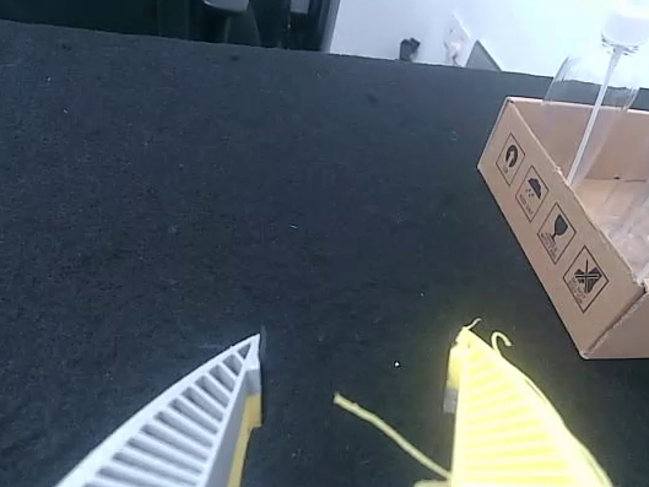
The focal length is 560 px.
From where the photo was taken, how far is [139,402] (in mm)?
209

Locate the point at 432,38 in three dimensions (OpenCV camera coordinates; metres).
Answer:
(0.335, -0.635, 1.737)

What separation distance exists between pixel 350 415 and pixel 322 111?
219 millimetres

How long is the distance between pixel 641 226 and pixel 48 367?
0.953 ft

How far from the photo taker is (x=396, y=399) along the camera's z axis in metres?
0.230

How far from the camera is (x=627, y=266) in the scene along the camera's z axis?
0.763ft

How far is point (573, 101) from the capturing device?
323 millimetres

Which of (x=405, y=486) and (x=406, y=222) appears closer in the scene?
(x=405, y=486)

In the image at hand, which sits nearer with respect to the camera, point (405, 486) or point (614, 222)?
point (405, 486)

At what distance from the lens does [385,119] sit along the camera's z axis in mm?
379

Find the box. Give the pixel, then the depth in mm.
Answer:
[560,254], 275 mm

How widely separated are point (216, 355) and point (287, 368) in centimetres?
3.0

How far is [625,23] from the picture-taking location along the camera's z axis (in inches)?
11.22

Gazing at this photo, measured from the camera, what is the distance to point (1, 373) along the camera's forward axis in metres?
0.210

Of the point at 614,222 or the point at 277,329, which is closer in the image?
the point at 277,329

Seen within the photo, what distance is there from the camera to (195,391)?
0.346 ft

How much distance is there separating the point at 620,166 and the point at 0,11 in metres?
0.576

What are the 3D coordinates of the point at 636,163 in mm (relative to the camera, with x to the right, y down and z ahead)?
(205, -53, 369)
